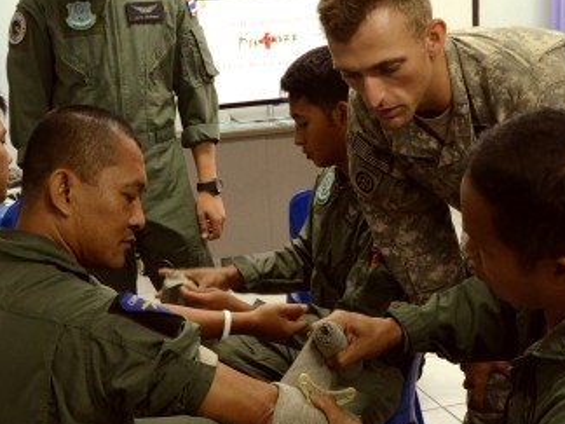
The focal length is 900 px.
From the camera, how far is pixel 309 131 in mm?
2325

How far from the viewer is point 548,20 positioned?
5.96 metres

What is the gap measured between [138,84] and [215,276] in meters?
0.80

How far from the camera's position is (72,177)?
57.4 inches

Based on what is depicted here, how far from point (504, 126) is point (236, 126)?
3783 mm

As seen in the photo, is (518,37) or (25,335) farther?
(518,37)

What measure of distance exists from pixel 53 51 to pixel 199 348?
1740 mm

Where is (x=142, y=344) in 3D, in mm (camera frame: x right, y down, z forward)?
(-205, 194, 1326)

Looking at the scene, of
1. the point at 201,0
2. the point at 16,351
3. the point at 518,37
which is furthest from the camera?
the point at 201,0

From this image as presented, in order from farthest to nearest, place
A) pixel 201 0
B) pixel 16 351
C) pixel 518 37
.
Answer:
pixel 201 0 → pixel 518 37 → pixel 16 351

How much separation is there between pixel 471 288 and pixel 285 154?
3342 mm

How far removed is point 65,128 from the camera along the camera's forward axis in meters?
1.48

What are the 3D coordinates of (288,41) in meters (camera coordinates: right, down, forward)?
(0.03, -0.95, 5.02)

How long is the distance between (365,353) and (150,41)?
1573 millimetres

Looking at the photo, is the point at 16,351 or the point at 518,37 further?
the point at 518,37

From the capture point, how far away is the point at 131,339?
52.0 inches

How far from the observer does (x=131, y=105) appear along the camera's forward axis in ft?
9.58

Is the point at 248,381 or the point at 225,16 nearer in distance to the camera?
the point at 248,381

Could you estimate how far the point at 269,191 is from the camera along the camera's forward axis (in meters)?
4.99

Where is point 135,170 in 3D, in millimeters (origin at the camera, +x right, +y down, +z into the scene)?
(-244, -69, 1508)

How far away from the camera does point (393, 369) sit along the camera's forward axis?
81.2 inches

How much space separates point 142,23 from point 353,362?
158cm

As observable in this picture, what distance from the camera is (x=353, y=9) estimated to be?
1.68m
